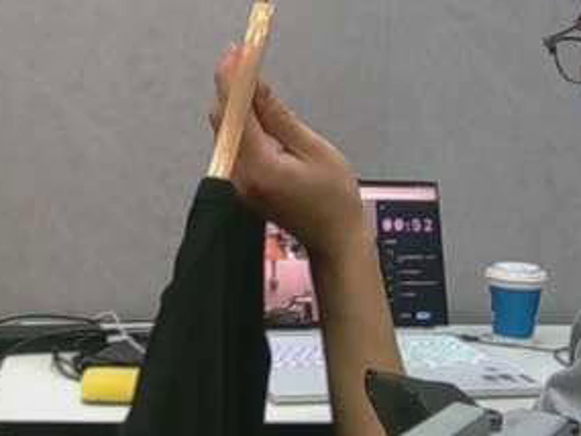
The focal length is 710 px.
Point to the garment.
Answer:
[208,320]

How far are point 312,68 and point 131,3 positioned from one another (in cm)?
32.6

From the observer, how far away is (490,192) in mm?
1323

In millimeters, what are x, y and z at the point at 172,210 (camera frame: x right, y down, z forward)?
(-198, -13, 1171)

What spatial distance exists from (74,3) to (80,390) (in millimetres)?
635

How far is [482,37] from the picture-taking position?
1293mm

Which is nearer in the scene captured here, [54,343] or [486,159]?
[54,343]

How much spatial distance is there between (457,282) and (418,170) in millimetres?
210

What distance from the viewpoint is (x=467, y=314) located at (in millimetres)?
1341

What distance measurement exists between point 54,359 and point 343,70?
677mm

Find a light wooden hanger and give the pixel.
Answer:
(241, 86)

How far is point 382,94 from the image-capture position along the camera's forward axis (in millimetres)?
1254

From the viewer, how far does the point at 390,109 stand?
126.0 cm

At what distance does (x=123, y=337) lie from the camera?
3.189 feet

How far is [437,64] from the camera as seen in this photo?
127.6cm

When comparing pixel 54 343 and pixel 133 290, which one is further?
pixel 133 290

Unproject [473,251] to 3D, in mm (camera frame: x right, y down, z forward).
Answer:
(309, 54, 1327)

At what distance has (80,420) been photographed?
73.4 cm
